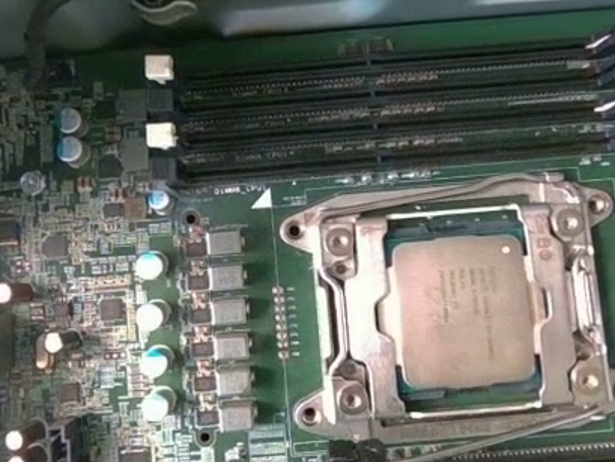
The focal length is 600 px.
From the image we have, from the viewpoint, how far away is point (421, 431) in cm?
18.2

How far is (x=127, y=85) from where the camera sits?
187 millimetres

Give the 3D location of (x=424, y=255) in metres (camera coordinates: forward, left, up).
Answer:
(0.178, -0.034, -0.007)

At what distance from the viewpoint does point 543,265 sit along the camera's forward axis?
18.0 cm

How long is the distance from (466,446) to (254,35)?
0.468ft

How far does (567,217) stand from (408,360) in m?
0.064

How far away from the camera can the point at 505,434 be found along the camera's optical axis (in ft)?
0.597

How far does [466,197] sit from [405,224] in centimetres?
2.1

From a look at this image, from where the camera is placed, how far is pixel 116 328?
7.22 inches

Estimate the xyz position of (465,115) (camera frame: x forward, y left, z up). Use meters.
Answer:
(0.186, -0.049, 0.036)

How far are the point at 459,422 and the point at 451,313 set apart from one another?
1.29 inches

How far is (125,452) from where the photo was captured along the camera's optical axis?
0.597 ft

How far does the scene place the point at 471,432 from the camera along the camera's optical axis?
0.182 meters

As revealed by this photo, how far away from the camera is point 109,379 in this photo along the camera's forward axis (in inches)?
7.20
